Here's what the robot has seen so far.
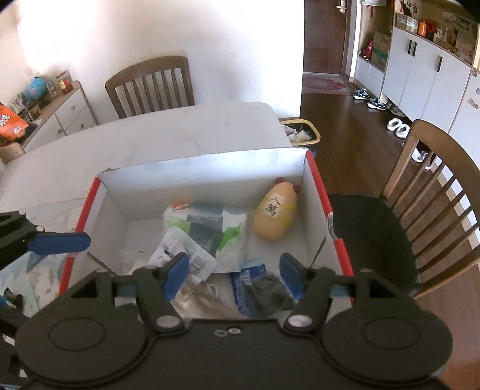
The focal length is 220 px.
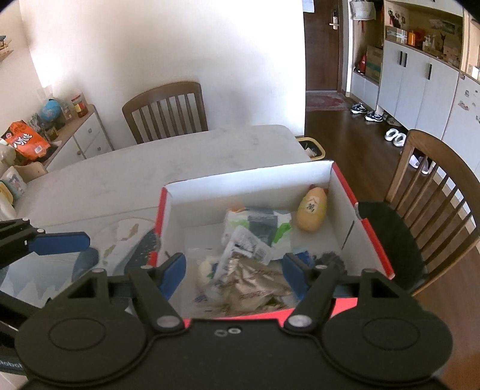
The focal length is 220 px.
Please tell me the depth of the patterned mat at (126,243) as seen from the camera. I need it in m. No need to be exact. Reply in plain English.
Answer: The camera is separated from the patterned mat at (126,243) by 0.42 meters.
